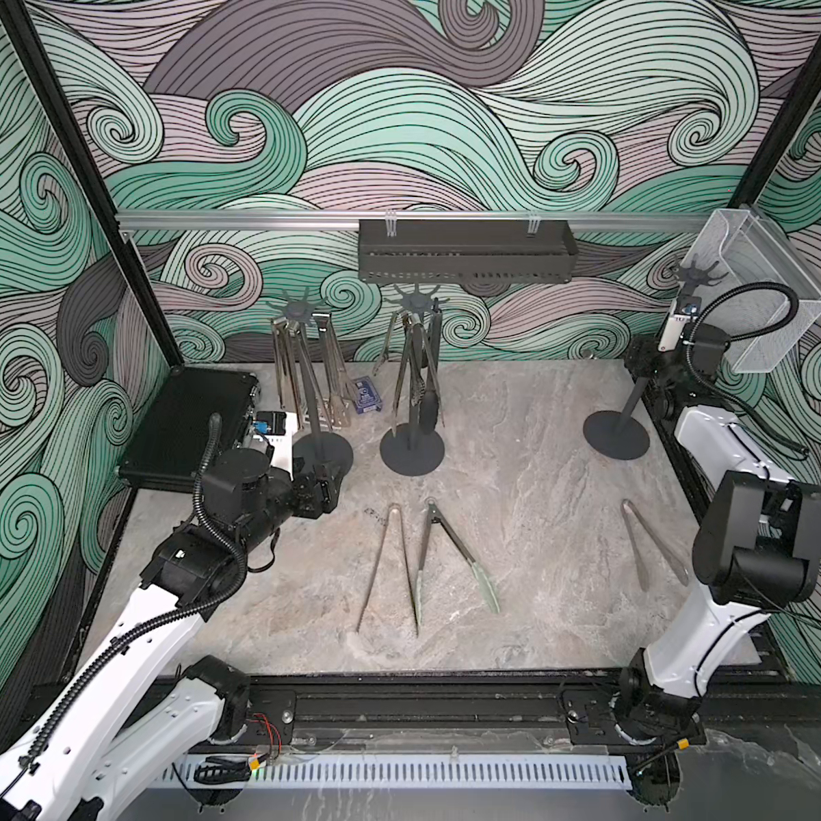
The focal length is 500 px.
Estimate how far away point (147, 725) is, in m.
0.554
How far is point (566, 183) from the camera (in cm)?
93.7
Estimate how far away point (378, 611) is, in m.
0.858
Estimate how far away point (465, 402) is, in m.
1.168
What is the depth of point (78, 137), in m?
0.850
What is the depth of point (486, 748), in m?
0.731
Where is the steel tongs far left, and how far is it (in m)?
(286, 329), 0.732 m
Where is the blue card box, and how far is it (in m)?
(366, 397), 1.147 m
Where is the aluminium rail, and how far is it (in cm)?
(126, 221), 96.5 cm
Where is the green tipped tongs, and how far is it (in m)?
(432, 513), 0.961 m
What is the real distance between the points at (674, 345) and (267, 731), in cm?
82.5
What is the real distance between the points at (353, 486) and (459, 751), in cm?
48.2
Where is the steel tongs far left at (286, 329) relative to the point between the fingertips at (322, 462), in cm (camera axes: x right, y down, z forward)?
-5.2, -19.7, -0.9
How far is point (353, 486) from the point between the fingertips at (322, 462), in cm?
28.8
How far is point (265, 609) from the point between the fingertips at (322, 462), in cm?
31.5
